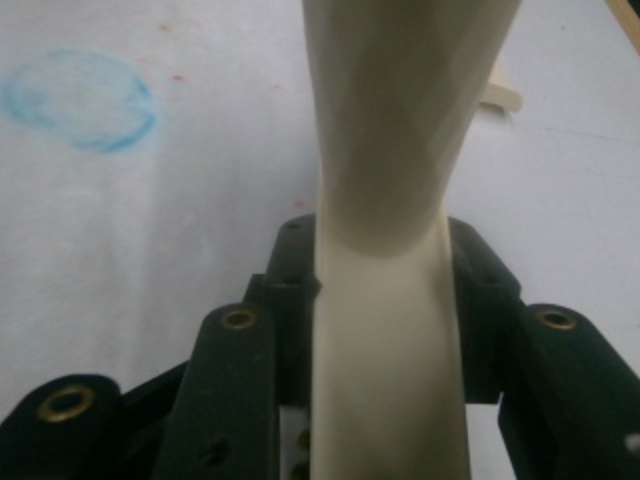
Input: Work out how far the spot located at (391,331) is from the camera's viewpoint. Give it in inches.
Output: About 3.2 inches.
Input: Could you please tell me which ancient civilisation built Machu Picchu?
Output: The Inca
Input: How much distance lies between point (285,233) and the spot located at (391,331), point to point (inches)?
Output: About 1.4 inches.
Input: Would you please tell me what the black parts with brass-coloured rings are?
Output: They appear to be the jointed fingers of the gripper.
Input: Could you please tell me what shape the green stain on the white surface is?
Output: The stain is actually blue rather than green, and it is roughly oval.
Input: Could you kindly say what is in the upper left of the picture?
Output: It is a rounded, coloured mark on the pale surface.
